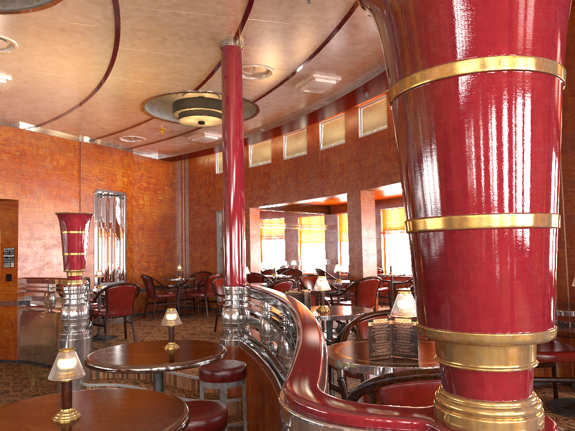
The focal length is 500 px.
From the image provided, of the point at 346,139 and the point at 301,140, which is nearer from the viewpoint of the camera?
the point at 346,139

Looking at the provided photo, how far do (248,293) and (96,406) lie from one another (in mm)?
2440

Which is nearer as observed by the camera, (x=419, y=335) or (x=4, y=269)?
(x=419, y=335)

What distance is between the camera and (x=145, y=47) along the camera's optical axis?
4907 mm

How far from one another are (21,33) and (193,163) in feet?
20.8

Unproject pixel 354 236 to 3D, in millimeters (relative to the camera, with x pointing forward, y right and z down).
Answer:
(7512, 1004, 213)

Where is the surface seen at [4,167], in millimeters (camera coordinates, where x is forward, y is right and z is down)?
(7449, -4238, -822)

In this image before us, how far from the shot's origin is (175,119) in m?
7.64

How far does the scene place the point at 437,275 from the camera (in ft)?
2.54

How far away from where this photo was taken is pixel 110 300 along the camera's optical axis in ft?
21.0

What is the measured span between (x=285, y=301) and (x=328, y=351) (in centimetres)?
80

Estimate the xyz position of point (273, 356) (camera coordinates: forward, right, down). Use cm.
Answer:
(340, -9, 91)

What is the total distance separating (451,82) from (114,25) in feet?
14.3

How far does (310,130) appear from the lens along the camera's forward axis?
847cm

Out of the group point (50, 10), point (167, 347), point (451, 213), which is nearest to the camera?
point (451, 213)

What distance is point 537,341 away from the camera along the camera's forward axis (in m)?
0.73

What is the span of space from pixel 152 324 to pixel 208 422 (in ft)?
20.8

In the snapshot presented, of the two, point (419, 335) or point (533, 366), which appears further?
point (419, 335)

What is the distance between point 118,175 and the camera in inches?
362

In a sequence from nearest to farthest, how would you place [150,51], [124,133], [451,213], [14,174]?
[451,213]
[150,51]
[14,174]
[124,133]

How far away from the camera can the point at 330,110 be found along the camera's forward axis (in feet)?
23.2

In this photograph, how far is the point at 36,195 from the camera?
7.84 m

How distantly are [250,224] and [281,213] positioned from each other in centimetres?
108
